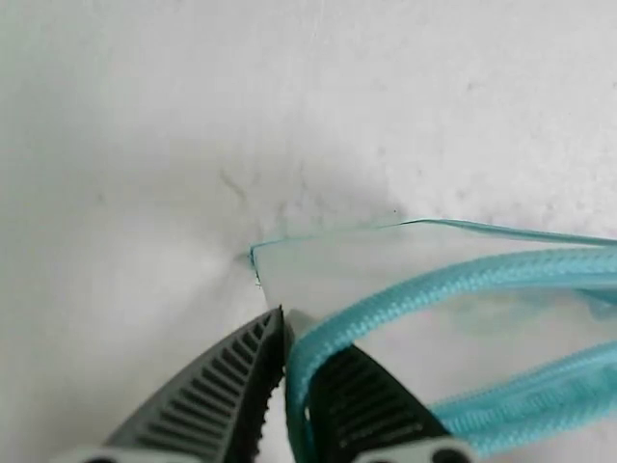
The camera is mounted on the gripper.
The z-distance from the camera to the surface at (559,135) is 13 inches.
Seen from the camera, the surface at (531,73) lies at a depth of 13 inches.
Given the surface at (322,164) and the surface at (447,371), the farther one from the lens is the surface at (322,164).
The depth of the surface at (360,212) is 12 inches.
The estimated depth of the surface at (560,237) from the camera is 12 inches.
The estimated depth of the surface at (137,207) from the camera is 12 inches.
